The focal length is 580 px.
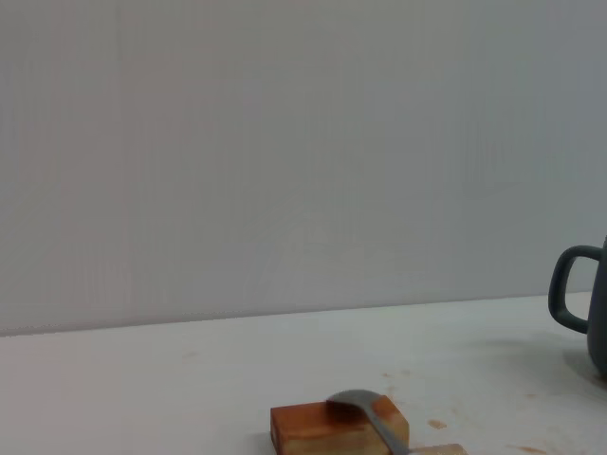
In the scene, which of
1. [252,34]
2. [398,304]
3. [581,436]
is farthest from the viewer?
[398,304]

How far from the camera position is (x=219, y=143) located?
455 mm

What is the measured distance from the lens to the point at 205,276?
47.7 cm

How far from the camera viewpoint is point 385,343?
435 millimetres

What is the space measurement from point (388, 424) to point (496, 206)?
0.965ft

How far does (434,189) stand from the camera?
0.503 meters

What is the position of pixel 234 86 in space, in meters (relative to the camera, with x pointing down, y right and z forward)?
(-0.111, -0.048, 0.447)

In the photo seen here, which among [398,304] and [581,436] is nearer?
[581,436]

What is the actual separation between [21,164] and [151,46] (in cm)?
12.9

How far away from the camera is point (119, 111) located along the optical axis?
1.423ft

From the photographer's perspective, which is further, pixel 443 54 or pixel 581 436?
pixel 443 54

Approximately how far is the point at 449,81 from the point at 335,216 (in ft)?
0.480

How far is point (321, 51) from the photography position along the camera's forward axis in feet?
1.491

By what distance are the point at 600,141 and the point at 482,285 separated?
0.551 ft

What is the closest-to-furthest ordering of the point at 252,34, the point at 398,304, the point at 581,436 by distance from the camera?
the point at 581,436
the point at 252,34
the point at 398,304

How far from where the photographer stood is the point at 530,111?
1.662 feet

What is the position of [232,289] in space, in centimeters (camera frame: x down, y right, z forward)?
(5.0, -5.4, 48.4)

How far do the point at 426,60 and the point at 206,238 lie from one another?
23.1cm

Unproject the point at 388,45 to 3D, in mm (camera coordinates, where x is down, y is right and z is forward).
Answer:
(-148, 73, 465)

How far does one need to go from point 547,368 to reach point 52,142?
1.255 ft

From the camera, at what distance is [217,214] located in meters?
0.467

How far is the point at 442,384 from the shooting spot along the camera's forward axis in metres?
0.367
